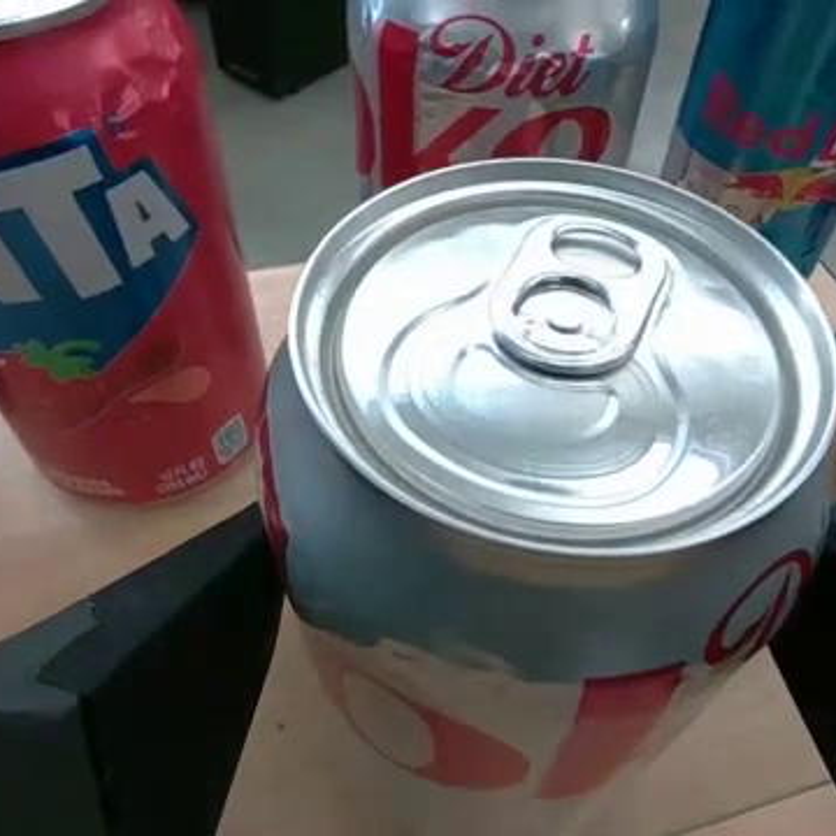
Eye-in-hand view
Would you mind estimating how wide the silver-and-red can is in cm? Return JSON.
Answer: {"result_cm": 6.3}
